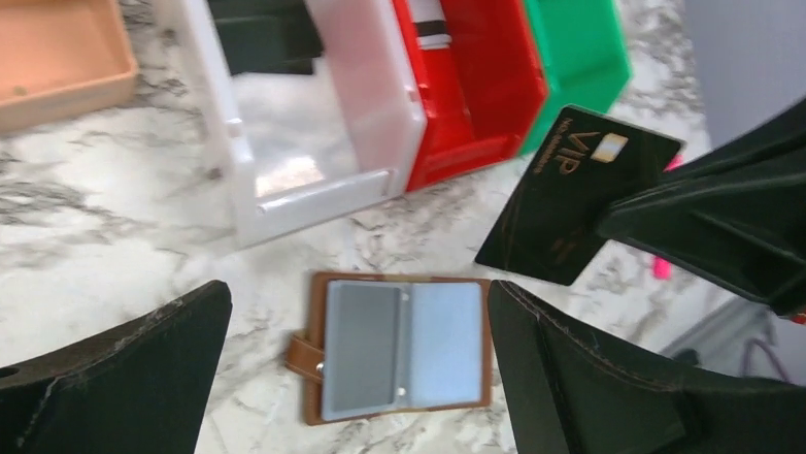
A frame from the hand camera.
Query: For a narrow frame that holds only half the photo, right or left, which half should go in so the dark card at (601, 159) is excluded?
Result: left
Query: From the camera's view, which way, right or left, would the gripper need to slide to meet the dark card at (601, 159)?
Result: right
